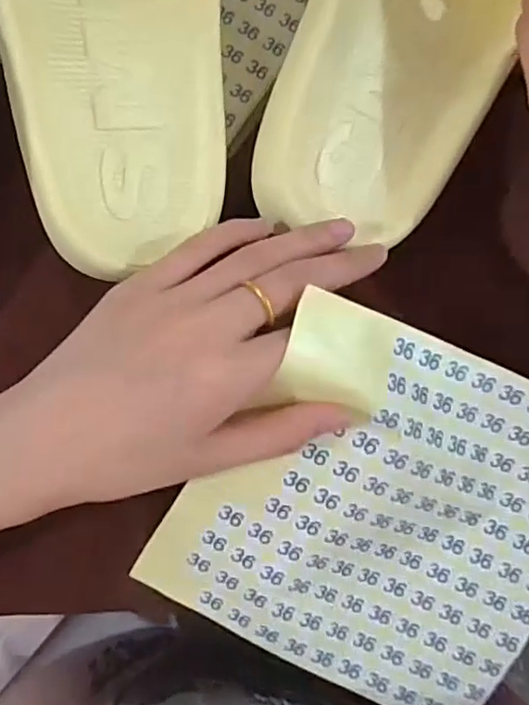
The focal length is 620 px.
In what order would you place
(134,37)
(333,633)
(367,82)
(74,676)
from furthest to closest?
(74,676), (333,633), (367,82), (134,37)

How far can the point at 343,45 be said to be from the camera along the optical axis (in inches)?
9.75

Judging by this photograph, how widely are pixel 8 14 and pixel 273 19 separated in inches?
5.04

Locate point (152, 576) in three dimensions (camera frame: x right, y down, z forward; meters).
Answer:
(-0.049, 0.095, 0.270)

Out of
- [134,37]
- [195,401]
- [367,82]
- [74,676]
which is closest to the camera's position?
[195,401]

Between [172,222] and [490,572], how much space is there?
20.5cm

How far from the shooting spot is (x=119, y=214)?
0.784 ft

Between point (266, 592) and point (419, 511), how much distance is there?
0.072m

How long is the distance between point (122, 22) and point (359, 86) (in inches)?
3.97

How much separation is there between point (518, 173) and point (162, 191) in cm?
16.2

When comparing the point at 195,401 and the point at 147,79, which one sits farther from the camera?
the point at 147,79

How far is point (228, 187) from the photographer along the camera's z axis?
25.9 centimetres

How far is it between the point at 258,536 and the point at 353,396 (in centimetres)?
7.3

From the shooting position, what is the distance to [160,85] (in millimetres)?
240

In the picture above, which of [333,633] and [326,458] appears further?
[333,633]

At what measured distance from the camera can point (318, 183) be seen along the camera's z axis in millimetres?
255

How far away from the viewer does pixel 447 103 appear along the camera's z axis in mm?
265

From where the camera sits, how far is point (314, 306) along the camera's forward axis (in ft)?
0.719

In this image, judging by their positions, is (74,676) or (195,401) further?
(74,676)

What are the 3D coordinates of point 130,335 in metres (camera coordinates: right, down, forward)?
(-0.048, -0.007, 0.214)

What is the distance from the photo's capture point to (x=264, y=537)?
10.21 inches

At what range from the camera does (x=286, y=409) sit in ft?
0.743

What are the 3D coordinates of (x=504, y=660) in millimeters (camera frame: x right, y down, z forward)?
(103, 133, 292)
